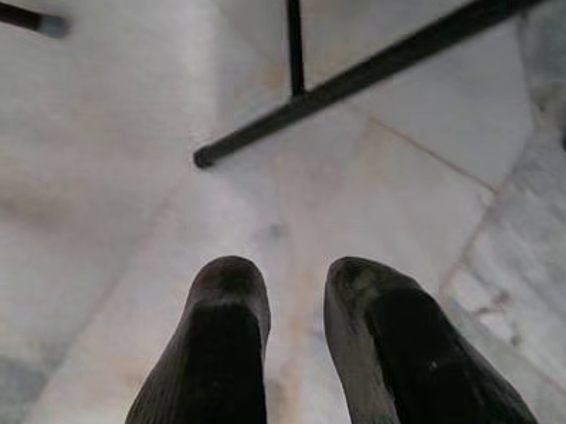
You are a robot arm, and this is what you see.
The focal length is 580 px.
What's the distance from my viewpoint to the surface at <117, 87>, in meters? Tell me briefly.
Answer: Measured from the camera, the surface at <117, 87> is 0.668 m away.
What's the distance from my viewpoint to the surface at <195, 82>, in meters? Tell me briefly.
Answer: Measured from the camera, the surface at <195, 82> is 0.674 m away.
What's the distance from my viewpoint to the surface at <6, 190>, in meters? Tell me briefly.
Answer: Measured from the camera, the surface at <6, 190> is 0.643 m away.
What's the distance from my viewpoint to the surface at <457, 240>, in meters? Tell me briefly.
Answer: Measured from the camera, the surface at <457, 240> is 0.681 m away.
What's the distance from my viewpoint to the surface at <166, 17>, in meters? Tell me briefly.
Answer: Measured from the camera, the surface at <166, 17> is 0.682 m away.
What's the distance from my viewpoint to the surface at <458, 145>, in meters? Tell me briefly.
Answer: Measured from the camera, the surface at <458, 145> is 0.695 m away.
